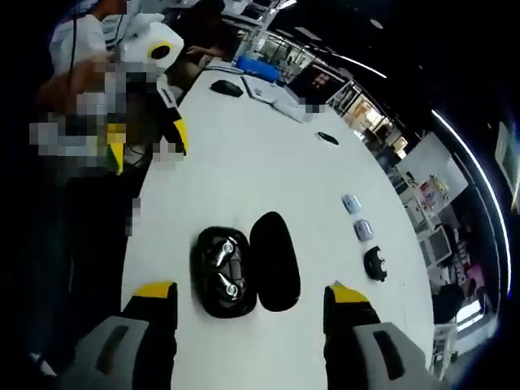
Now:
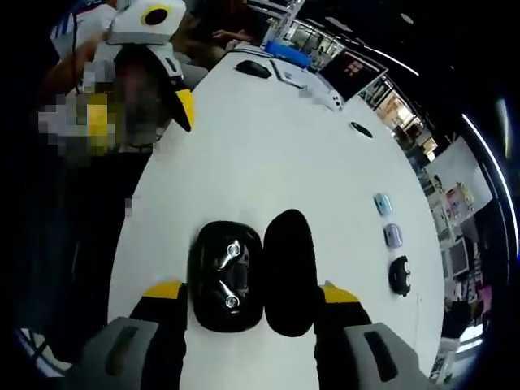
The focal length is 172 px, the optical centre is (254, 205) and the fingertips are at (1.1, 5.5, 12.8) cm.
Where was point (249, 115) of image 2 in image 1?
[226, 134]
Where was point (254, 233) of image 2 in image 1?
[241, 234]
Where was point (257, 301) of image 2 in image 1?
[252, 289]
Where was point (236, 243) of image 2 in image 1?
[229, 242]
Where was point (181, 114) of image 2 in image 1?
[178, 140]
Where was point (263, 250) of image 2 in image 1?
[250, 247]
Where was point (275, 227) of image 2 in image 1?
[258, 227]
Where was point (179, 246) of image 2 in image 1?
[181, 249]
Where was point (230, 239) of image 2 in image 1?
[223, 240]
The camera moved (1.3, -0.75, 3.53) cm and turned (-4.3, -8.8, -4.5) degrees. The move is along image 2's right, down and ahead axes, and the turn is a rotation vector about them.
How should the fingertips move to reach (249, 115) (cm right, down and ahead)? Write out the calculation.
Same point in image 1: (226, 134)
Lens distortion: small
With the camera's turn undone = (226, 134) rotated by (4.3, 8.8, 4.5) degrees = (258, 118)
Disparity in x = 258 - 249 = 9 px, too small to triangulate
Depth: about 25.8 cm
Right of the camera: about -0.8 cm
Down from the camera: about -14.9 cm
From the fingertips = (right, down, depth) - fingertips = (-0.8, -14.9, 25.8) - (1.1, 5.5, 12.8) = (-1.9, -20.4, 13.0) cm
Is that point where the fingertips would close? no
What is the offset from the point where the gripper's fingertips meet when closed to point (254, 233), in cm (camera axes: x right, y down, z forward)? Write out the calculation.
Same point in image 1: (241, 234)
Lens distortion: small
With the camera's turn undone = (241, 234) rotated by (4.3, 8.8, 4.5) degrees = (266, 221)
Disparity in x = 266 - 254 = 12 px
Pixels from centre = 266 - 254 = 12 px
Depth = (focal length * move right - pixels from centre * move ahead) / disparity = (172 * 1.3 - 12 * 3.53) / 12 = (223.6 - 42.36) / 12 = 181.24 / 12 = 15.1 cm
Right of the camera = (x - centre x) * depth / focal length = (254 - 254) * 15.1 / 172 = 0.0 cm
Down from the camera = (y - centre y) * depth / focal length = (233 - 205) * 15.1 / 172 = 2.5 cm
From the fingertips = (right, down, depth) - fingertips = (0.0, 2.5, 15.1) - (1.1, 5.5, 12.8) = (-1.1, -3.0, 2.3) cm
Is that point where the fingertips would close? no
